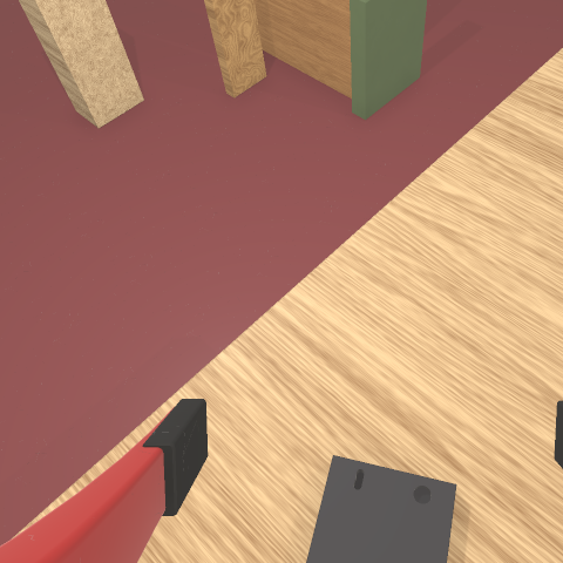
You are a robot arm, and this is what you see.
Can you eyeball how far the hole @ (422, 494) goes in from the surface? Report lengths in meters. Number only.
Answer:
0.004
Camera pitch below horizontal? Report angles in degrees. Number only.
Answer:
55
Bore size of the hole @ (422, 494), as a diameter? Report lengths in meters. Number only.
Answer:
0.012
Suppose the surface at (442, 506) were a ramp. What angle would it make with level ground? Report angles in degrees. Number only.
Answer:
0
